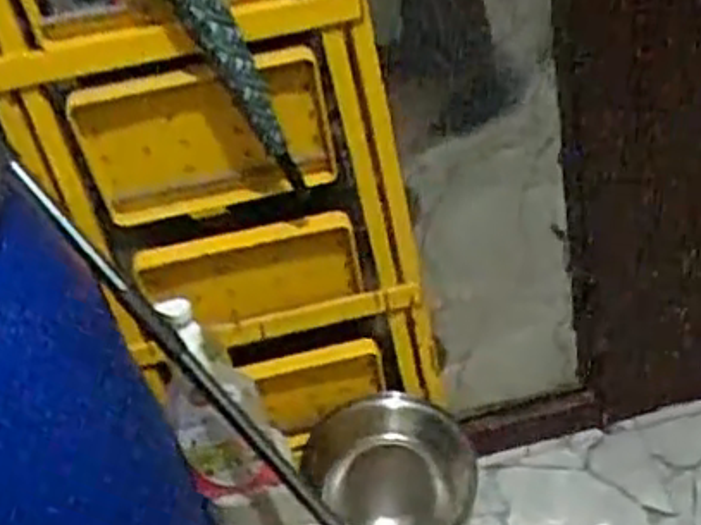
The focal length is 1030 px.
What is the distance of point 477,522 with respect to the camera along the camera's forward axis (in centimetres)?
170.4

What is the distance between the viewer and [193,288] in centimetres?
147.1

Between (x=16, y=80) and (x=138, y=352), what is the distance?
386 mm

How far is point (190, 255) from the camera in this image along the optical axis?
1419 millimetres

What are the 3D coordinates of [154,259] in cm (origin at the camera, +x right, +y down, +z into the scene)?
(-26.5, -0.3, 141.8)

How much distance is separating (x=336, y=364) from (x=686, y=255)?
649 mm

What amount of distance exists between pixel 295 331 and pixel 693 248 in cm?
71.0

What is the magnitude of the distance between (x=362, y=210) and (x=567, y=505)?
67.7 cm

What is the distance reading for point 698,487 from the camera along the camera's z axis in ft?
5.493

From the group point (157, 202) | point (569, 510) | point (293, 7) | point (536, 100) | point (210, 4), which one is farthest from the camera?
point (536, 100)

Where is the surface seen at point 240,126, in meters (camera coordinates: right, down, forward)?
(-0.133, -0.164, 1.277)

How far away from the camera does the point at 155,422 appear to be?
1.368 metres

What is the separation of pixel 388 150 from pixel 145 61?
1.180ft

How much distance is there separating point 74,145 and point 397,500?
77.1 centimetres

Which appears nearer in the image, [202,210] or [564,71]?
[564,71]

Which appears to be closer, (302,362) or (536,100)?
(302,362)

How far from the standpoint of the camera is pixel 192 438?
4.680ft

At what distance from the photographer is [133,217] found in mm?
1379

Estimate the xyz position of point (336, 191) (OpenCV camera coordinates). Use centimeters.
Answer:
(-1.7, -9.2, 137.7)

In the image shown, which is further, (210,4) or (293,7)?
(293,7)

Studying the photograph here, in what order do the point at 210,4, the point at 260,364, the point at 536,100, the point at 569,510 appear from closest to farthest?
the point at 210,4
the point at 260,364
the point at 569,510
the point at 536,100

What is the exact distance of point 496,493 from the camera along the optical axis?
1764 millimetres

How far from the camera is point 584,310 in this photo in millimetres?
1835
